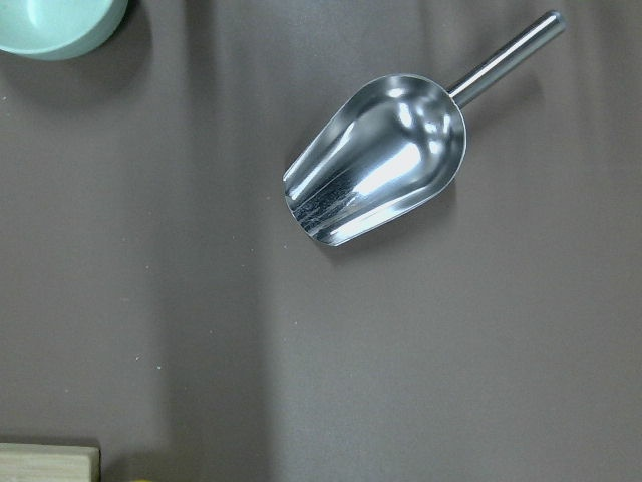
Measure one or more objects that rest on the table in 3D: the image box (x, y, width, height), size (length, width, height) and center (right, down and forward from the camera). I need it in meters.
- metal scoop: [283, 11, 283, 235]; [0.231, 0.093, 0.051]; [0.077, -0.085, 0.354] m

